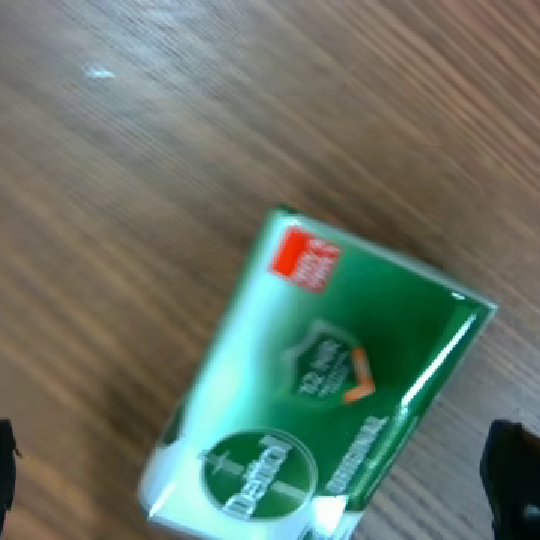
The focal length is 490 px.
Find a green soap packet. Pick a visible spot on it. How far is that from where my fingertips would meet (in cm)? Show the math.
Where the fingertips would meet: pixel (245, 443), depth ~ 9.5 cm
Green soap packet: pixel (351, 324), depth ~ 11.5 cm
Forward = object depth - fingertip depth = 11.5 - 9.5 = 2.0 cm
Right of the fingertips ~ 2.5 cm
Down from the fingertips ~ -2.1 cm
Straight-line distance = sqrt(forward**2 + right**2 + down**2) = sqrt(2.0**2 + 2.5**2 + (-2.1)**2) = 3.8 cm
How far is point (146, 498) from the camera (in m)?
0.130
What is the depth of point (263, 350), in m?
0.118
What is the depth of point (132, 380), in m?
0.148
